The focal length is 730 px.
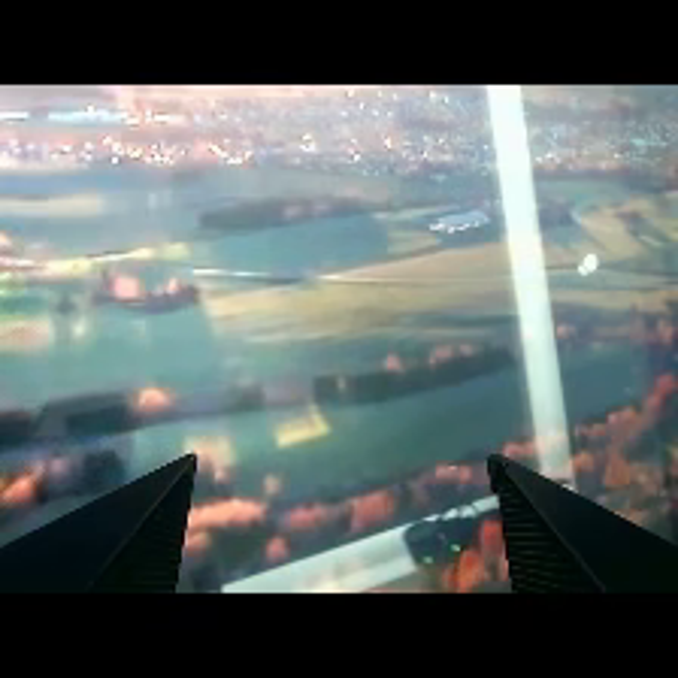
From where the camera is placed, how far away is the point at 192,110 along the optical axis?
0.232 meters
